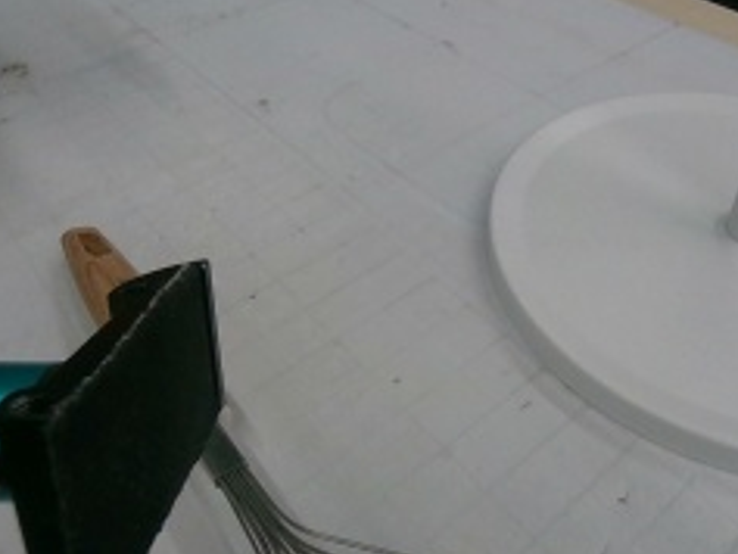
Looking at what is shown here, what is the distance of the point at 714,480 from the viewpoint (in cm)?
19.9

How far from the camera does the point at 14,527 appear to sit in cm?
20.8

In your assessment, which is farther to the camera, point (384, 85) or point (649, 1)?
point (649, 1)

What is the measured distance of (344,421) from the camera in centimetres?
22.5

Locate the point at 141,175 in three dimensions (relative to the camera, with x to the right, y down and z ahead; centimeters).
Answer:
(-10.6, -4.8, 32.7)

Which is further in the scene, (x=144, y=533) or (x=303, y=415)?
(x=303, y=415)

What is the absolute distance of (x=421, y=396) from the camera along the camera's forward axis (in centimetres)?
22.9

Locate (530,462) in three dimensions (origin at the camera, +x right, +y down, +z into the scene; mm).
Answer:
(51, 58, 209)

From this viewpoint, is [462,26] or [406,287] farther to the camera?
[462,26]

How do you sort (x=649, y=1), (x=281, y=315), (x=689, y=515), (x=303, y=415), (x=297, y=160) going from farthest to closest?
(x=649, y=1) > (x=297, y=160) > (x=281, y=315) > (x=303, y=415) > (x=689, y=515)

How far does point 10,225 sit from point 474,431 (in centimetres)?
22.2

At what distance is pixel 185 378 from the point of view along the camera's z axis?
0.089m

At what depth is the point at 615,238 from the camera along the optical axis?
26.0cm

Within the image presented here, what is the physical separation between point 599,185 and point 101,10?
0.353m

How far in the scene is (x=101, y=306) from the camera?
25.1 centimetres

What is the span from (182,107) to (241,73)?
0.043 metres

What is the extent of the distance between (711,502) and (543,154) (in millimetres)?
163

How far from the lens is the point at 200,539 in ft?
0.659

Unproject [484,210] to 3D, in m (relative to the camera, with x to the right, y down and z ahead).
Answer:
(0.051, -0.029, 0.293)

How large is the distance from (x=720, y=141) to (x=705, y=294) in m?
0.102

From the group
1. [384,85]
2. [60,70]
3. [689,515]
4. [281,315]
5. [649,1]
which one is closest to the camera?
[689,515]

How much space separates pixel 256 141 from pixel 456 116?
102mm

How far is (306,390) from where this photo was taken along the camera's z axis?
9.22 inches
